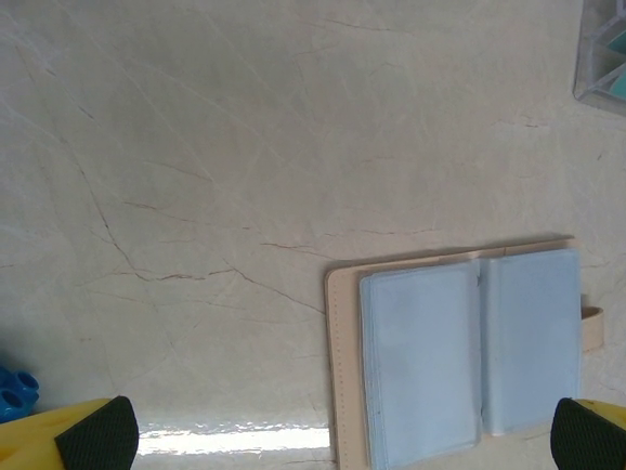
The gap from the gripper tips to the card holder at (419, 313) is around 11 centimetres.
